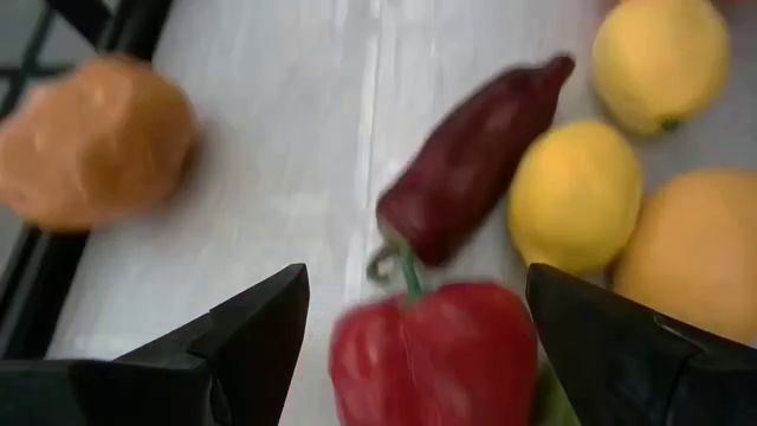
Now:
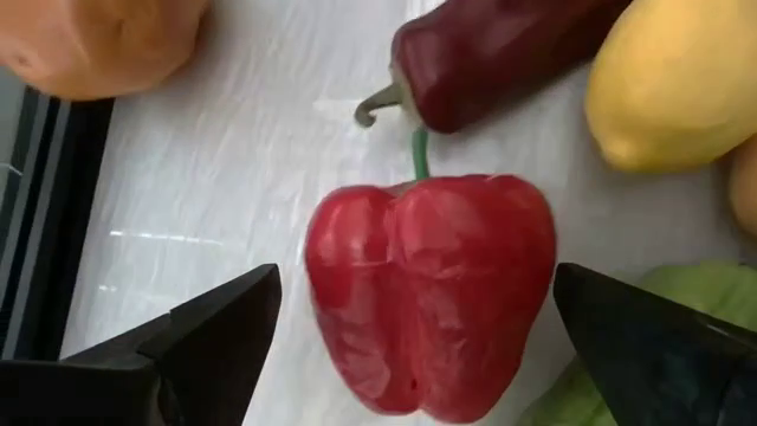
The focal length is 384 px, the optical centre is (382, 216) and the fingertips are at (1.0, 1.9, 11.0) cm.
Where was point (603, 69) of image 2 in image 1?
[518, 203]
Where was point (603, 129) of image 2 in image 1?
[525, 246]
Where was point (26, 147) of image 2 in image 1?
out of view
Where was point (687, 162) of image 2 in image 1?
[586, 266]
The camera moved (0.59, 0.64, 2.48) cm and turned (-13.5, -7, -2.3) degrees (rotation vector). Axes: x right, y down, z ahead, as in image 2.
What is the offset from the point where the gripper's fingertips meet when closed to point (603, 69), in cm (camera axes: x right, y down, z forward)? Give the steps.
Match in image 1: (518, 203)
Lens distortion: small
Without the rotation = (518, 203) rotated by (13.5, 7, 2.3) degrees = (582, 114)
Disparity in y = 114 − 69 = 45 px
Pixels from centre = 114 − 216 = -102 px
Depth = (focal length × move down − pixels from centre × move ahead) / disparity = (384 × 0.64 − (-102) × 2.48) / 45 = (245.76 − (-252.96)) / 45 = 498.72 / 45 = 11.1 cm
Right of the camera = (x − centre x) × depth / focal length = (603 − 382) × 11.1 / 384 = 6.4 cm
Down from the camera = (y − centre y) × depth / focal length = (69 − 216) × 11.1 / 384 = -4.2 cm
From the fingertips = (right, down, depth) − fingertips = (6.4, -4.2, 11.1) − (1.0, 1.9, 11.0) = (5.4, -6.1, 0.1) cm
Between the fingers? no
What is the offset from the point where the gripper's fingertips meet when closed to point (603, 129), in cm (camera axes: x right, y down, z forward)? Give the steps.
Match in image 1: (525, 246)
Lens distortion: small
Without the rotation = (525, 246) rotated by (13.5, 7, 2.3) degrees = (583, 161)
Disparity in y = 161 − 129 = 32 px
Pixels from centre = 161 − 216 = -55 px
Depth = (focal length × move down − pixels from centre × move ahead) / disparity = (384 × 0.64 − (-55) × 2.48) / 32 = (245.76 − (-136.4)) / 32 = 382.16 / 32 = 11.9 cm
Right of the camera = (x − centre x) × depth / focal length = (603 − 382) × 11.9 / 384 = 6.8 cm
Down from the camera = (y − centre y) × depth / focal length = (129 − 216) × 11.9 / 384 = -2.7 cm
From the fingertips = (right, down, depth) − fingertips = (6.8, -2.7, 11.9) − (1.0, 1.9, 11.0) = (5.8, -4.6, 0.9) cm
Between the fingers? no
